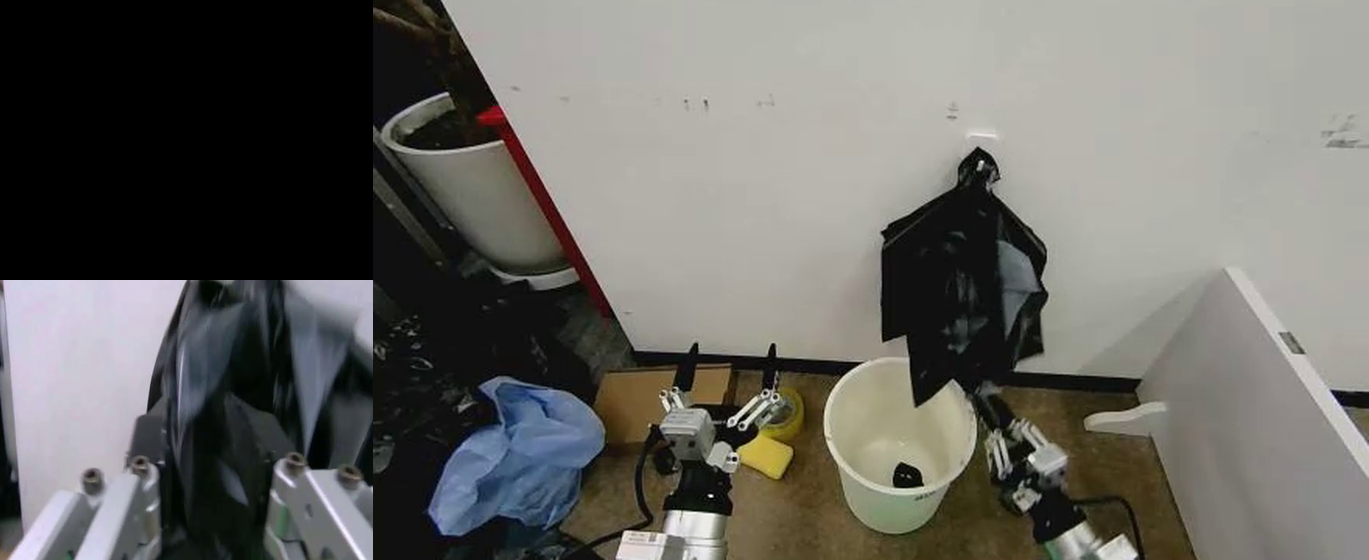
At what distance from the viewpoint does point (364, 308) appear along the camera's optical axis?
0.33 metres

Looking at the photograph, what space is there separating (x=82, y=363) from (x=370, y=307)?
56.6cm

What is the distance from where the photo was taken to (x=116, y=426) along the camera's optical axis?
0.56 metres

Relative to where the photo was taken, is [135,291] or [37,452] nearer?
[135,291]

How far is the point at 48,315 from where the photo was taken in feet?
2.02

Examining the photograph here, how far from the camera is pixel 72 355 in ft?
1.95

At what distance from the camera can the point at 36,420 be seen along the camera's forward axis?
2.290 ft

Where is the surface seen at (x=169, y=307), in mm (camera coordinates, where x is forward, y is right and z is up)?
(460, -34, 163)

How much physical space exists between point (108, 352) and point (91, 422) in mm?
148

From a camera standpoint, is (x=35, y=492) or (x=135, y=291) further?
(x=35, y=492)

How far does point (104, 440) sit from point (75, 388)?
0.444 ft

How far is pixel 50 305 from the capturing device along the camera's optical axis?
1.992 ft

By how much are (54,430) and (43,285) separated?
0.970 feet

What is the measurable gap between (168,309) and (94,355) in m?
0.22

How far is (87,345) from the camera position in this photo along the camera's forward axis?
0.57 metres

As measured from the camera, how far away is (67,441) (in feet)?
2.11

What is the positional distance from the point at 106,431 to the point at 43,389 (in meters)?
0.25

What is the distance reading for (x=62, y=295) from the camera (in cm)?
58.5

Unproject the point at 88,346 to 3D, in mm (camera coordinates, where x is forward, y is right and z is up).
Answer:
(566, -239, 134)

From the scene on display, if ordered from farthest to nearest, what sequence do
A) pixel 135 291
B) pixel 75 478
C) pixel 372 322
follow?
pixel 75 478, pixel 135 291, pixel 372 322

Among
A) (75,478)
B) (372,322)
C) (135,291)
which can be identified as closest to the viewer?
(372,322)

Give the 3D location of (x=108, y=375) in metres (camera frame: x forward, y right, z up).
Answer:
(0.550, -0.183, 0.078)

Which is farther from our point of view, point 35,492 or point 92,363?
point 35,492
